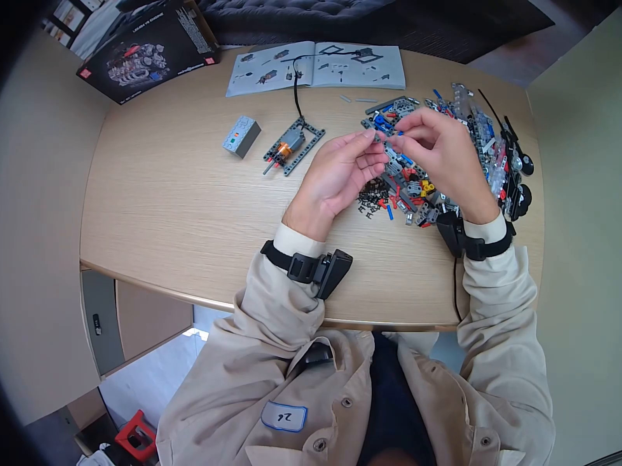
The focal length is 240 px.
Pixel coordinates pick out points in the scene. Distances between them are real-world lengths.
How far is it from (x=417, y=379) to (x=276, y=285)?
0.22 meters

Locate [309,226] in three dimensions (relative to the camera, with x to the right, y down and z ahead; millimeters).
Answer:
(-2, -7, 289)

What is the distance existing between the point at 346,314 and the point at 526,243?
38.7cm

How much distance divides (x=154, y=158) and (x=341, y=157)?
0.41 m

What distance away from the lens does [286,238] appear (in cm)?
29.9

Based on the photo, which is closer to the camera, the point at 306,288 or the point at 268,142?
the point at 306,288

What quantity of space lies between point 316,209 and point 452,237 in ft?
0.63

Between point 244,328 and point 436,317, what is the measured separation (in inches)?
12.08

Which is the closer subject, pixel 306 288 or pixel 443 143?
pixel 443 143

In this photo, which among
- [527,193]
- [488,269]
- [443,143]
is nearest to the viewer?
[443,143]

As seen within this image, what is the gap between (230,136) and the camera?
0.36 meters

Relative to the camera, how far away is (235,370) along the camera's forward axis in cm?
21.9

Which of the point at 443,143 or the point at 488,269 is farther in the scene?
the point at 488,269

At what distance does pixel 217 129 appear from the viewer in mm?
407

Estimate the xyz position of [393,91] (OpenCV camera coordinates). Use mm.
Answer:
(148, -270, 372)

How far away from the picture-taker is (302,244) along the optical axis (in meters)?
0.29

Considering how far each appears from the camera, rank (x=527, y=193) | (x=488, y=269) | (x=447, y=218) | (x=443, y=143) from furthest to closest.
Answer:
1. (x=527, y=193)
2. (x=447, y=218)
3. (x=488, y=269)
4. (x=443, y=143)

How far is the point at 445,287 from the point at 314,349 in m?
0.23

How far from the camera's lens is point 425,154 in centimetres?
23.0

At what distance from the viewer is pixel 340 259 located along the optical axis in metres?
0.31

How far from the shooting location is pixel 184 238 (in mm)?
401

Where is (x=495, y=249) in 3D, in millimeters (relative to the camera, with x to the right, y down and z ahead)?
(219, 19, 222)

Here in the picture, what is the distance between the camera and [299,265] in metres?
0.29
